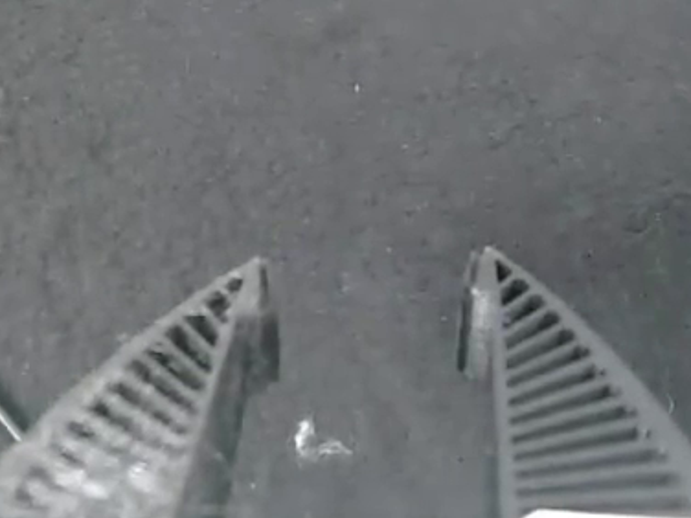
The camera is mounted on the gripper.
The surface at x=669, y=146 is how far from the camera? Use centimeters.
19.6
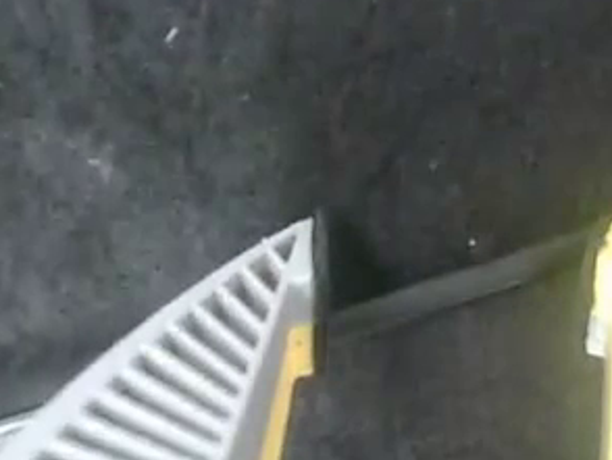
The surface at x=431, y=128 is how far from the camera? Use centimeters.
14.0
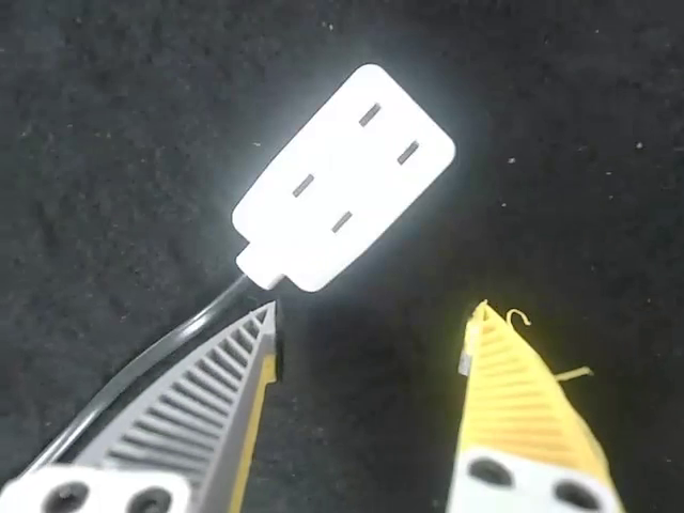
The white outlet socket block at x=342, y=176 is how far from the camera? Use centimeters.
11.9
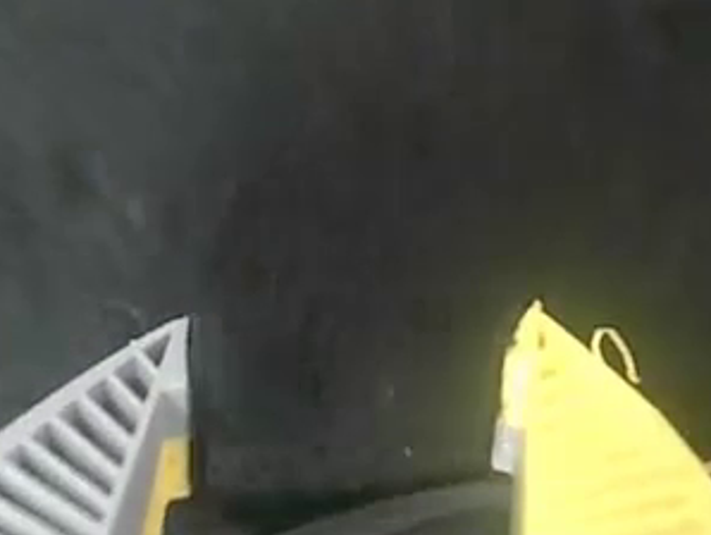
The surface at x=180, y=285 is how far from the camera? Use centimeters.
13.3
